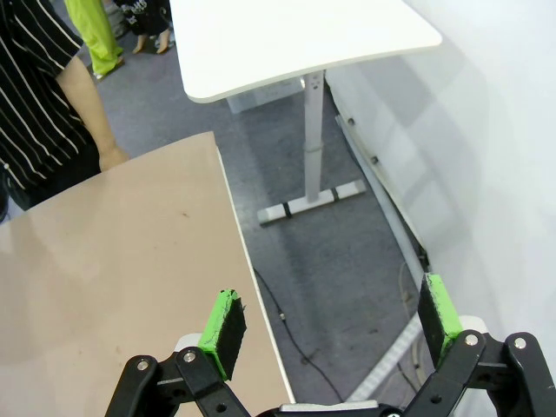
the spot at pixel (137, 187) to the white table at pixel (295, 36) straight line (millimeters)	485
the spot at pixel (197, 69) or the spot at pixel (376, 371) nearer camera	spot at pixel (197, 69)
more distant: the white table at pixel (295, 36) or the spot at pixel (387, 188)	spot at pixel (387, 188)
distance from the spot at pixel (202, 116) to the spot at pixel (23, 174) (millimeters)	1448
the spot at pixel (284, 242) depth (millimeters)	1441
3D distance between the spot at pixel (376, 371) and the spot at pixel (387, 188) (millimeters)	764
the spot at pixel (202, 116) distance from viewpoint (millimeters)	1880
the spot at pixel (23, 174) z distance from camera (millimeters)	539
